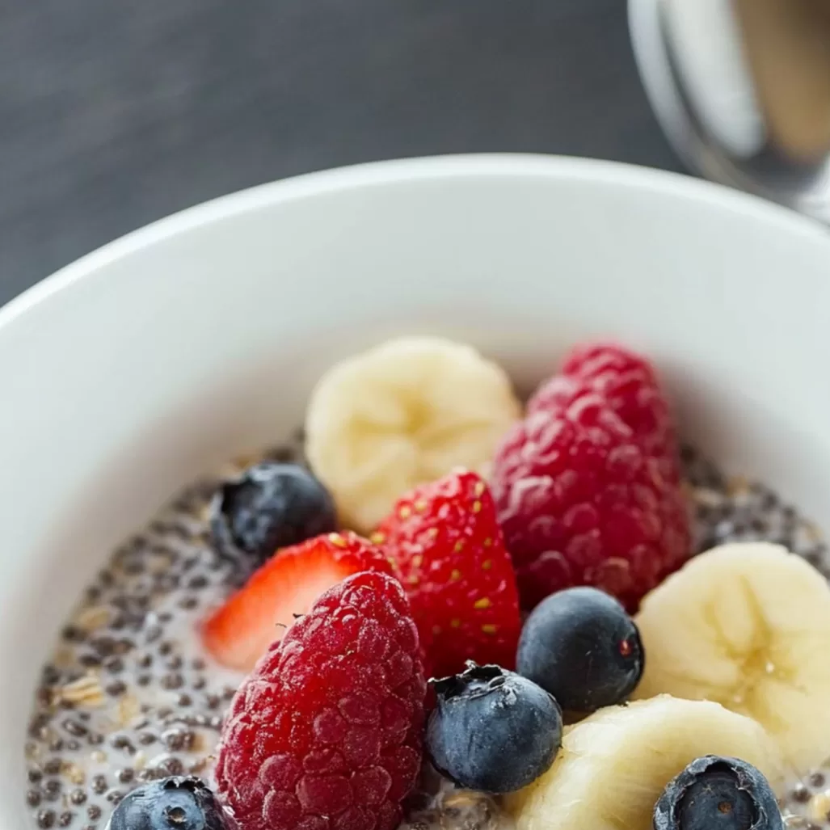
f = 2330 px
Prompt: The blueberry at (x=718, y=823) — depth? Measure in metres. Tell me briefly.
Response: About 0.264m.

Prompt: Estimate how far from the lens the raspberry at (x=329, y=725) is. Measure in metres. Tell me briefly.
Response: 0.269m, roughly.

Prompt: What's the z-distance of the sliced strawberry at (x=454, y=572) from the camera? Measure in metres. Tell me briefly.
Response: Roughly 0.286m.

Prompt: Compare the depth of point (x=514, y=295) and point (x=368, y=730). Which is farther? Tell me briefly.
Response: Looks like point (x=514, y=295).

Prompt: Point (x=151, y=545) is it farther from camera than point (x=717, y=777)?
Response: Yes.

